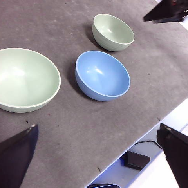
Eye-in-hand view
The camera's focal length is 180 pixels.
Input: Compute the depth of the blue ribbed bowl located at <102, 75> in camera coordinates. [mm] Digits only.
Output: 475
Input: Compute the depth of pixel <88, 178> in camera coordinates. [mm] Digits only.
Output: 319
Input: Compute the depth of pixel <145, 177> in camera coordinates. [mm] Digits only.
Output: 380
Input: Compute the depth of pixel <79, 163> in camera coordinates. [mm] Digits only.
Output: 327
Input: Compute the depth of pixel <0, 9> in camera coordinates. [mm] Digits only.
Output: 489
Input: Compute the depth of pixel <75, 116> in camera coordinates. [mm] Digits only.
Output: 383
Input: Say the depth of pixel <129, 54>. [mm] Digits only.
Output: 599
